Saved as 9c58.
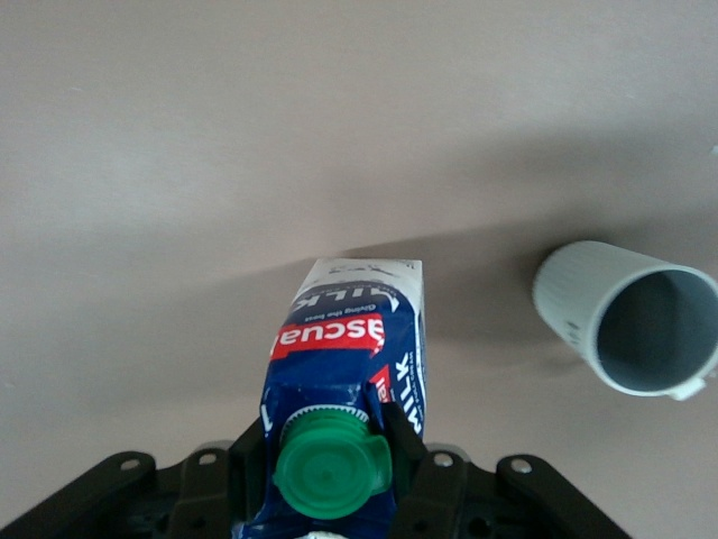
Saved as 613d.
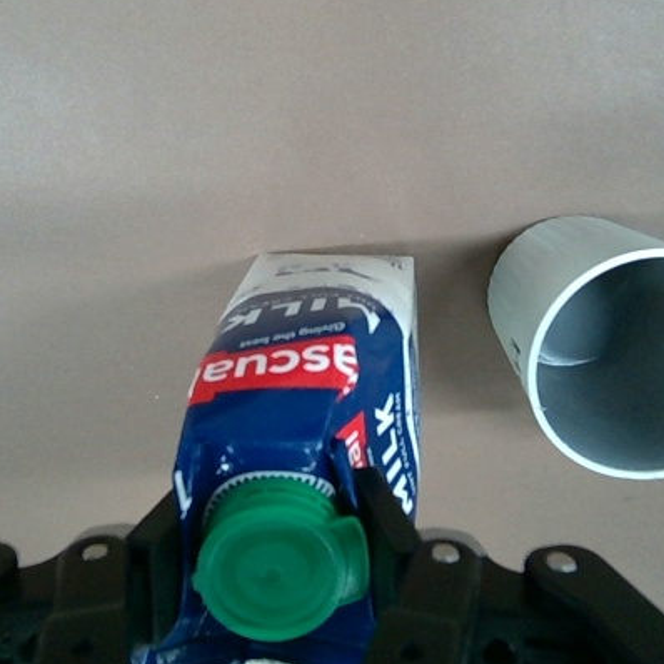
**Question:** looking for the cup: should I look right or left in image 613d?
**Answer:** right

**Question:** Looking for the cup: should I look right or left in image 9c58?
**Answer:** right

